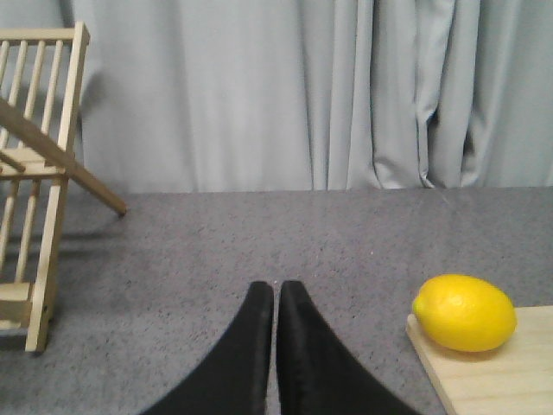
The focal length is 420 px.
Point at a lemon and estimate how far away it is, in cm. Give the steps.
Pixel: (463, 311)
Opposite edges: (448, 347), (482, 279)
Size in the image = √((482 − 448)² + (347 − 279)²) = 76 px
True size ≈ 6.5 cm
Distance = focal length × true size / size in the image = 420 × 6.5 / 76 = 35.9 cm
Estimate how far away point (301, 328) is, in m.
0.088
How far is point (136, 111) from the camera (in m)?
0.659
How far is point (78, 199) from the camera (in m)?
0.703
